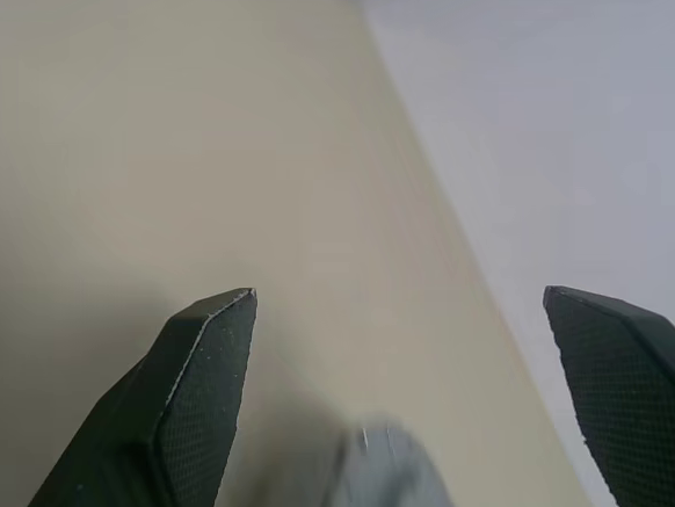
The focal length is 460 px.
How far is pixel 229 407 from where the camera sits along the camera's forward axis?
0.09 m

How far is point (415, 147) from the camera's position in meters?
0.48

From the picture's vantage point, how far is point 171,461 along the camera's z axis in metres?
0.06

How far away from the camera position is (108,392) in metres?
0.06

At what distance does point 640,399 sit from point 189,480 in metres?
0.07

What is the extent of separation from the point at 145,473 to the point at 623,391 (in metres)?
0.07

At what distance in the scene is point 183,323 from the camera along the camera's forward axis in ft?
0.24

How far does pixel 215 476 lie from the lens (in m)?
0.08

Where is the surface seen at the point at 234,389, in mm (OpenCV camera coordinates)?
(-20, 26, 89)

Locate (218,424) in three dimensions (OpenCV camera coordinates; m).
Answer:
(-0.020, 0.029, 0.078)

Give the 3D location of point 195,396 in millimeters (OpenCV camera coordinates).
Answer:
(-21, 22, 69)

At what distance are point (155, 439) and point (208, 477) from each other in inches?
0.77

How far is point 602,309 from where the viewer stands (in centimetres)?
7.9

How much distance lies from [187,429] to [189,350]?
0.037ft

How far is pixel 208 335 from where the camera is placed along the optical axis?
0.07 metres

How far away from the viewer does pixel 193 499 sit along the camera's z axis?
0.07 meters
